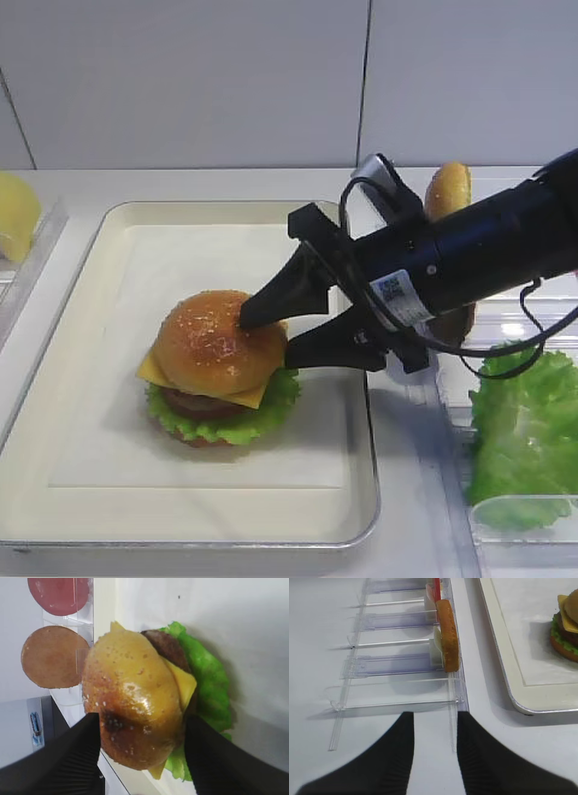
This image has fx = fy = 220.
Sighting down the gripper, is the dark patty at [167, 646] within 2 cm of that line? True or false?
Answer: False
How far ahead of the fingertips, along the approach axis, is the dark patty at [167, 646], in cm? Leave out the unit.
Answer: 3.0
